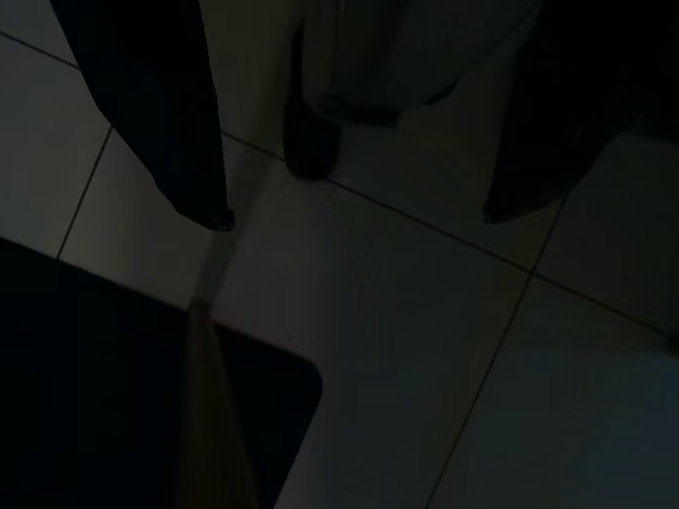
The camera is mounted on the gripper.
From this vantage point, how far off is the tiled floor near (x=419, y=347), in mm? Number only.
674
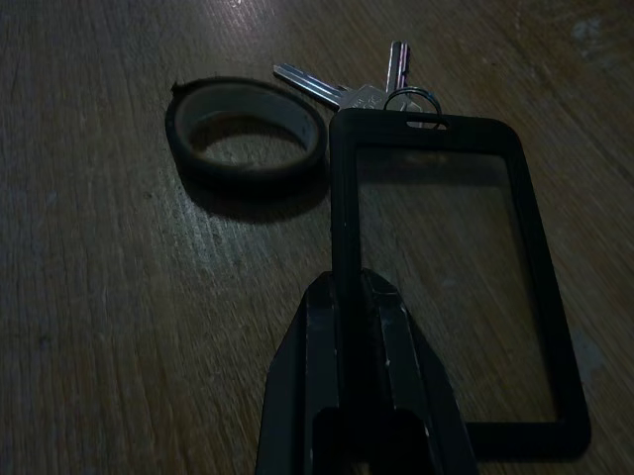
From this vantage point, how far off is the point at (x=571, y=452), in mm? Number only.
96
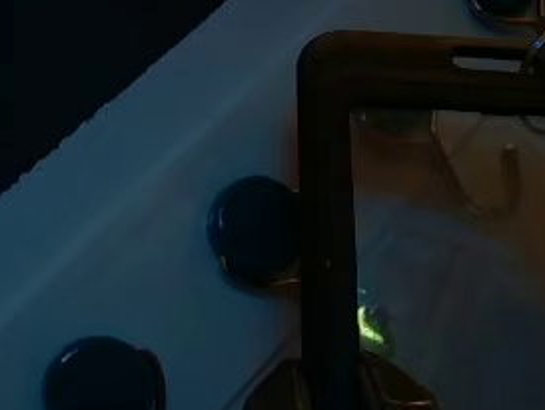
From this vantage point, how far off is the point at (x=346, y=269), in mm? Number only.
120
